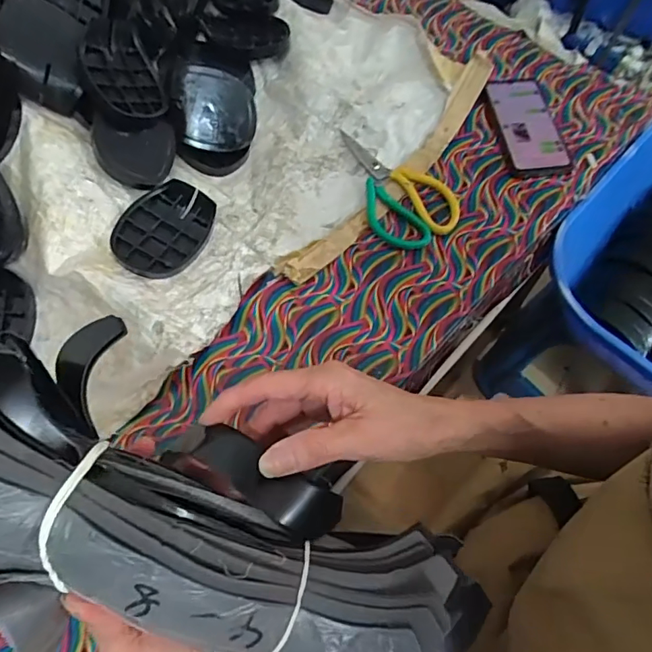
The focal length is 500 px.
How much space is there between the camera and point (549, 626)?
0.28m

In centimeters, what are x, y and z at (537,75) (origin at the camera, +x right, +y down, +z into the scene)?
(31.4, -37.2, 73.8)

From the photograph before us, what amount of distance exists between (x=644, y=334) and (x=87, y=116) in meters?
0.79

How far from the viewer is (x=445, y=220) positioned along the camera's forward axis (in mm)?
600

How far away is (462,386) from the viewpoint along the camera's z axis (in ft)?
4.02

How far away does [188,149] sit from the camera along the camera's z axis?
605 mm

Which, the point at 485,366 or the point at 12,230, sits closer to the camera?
the point at 12,230

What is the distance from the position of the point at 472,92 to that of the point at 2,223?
0.60 m

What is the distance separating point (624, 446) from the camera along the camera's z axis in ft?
1.23

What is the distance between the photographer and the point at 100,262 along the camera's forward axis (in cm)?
53.1

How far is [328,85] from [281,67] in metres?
0.07

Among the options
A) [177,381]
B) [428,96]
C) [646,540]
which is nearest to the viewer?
[646,540]

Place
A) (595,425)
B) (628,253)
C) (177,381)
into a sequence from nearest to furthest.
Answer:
(595,425) → (177,381) → (628,253)

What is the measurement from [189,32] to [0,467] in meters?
0.60

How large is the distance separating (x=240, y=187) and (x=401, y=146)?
0.21m

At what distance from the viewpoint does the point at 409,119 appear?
66.8 cm

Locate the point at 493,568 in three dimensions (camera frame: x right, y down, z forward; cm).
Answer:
(14.6, 21.2, 43.5)

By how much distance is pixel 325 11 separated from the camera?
757 mm

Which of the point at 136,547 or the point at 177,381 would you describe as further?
the point at 177,381

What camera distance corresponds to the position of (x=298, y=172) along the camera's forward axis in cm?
61.8

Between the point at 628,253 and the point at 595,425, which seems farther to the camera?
the point at 628,253

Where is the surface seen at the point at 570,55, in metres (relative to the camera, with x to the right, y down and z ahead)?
(0.372, -0.412, 0.759)

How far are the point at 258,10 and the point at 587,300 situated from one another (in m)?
0.62
